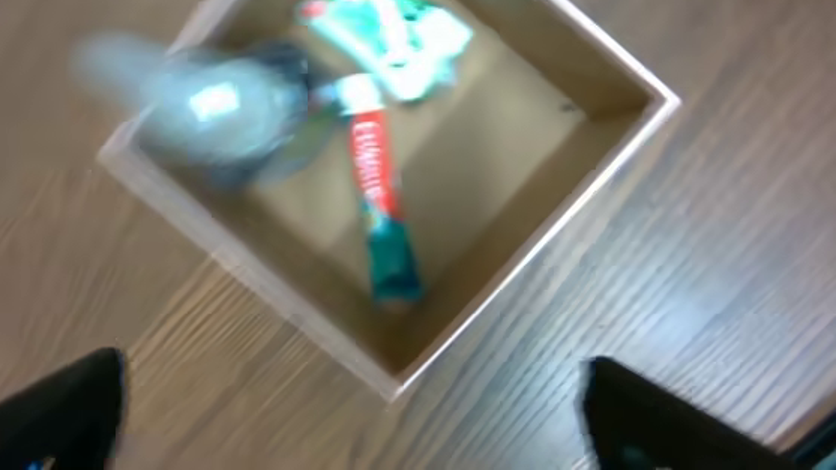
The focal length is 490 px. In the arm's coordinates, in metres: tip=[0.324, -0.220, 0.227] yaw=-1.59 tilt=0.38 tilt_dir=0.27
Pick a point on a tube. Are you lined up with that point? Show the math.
Tube: pixel (375, 207)
Spot straight below the gripper: (394, 220)
Gap right in the image ~ -0.011 m
Gap up in the image ~ 0.008 m
Image right, in the arm's axes = (cos(yaw), sin(yaw)) = (cos(-1.59), sin(-1.59)) = (-0.019, -1.000)
Image up, in the arm's axes = (-sin(yaw), cos(yaw)) = (1.000, -0.019)
Move = gap right * image right + gap up * image up = -0.011 * (-0.019, -1.000) + 0.008 * (1.000, -0.019) = (0.008, 0.011) m
Target = tip + move = (0.324, -0.220) + (0.008, 0.011) = (0.332, -0.209) m
Length of the move = sqrt(0.008**2 + 0.011**2) = 0.014 m
Lined up (within 0.02 m)? 0.014 < 0.02, so yes
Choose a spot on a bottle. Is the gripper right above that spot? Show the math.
Bottle: pixel (221, 110)
Spot straight below the gripper: (394, 220)
Gap right in the image ~ -0.054 m
Gap up in the image ~ 0.057 m
Image right, in the arm's axes = (cos(yaw), sin(yaw)) = (cos(-1.59), sin(-1.59)) = (-0.019, -1.000)
Image up, in the arm's axes = (-sin(yaw), cos(yaw)) = (1.000, -0.019)
Move = gap right * image right + gap up * image up = -0.054 * (-0.019, -1.000) + 0.057 * (1.000, -0.019) = (0.058, 0.053) m
Target = tip + move = (0.324, -0.220) + (0.058, 0.053) = (0.382, -0.167) m
Length of the move = sqrt(0.058**2 + 0.053**2) = 0.079 m
Lined up (within 0.02 m)? 0.079 >= 0.02, so no
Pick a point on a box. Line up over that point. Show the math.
Box: pixel (538, 238)
Spot straight below the gripper: (394, 220)
Gap right in the image ~ 0.069 m
Gap up in the image ~ 0.005 m, ignoring height (the point only appears below the landing spot because of the viewpoint)
Image right, in the arm's axes = (cos(yaw), sin(yaw)) = (cos(-1.59), sin(-1.59)) = (-0.019, -1.000)
Image up, in the arm's axes = (-sin(yaw), cos(yaw)) = (1.000, -0.019)
Move = gap right * image right + gap up * image up = 0.069 * (-0.019, -1.000) + 0.005 * (1.000, -0.019) = (0.004, -0.069) m
Target = tip + move = (0.324, -0.220) + (0.004, -0.069) = (0.328, -0.289) m
Length of the move = sqrt(0.004**2 + (-0.069)**2) = 0.069 m
Already lined up (within 0.02 m)? 0.069 >= 0.02, so no
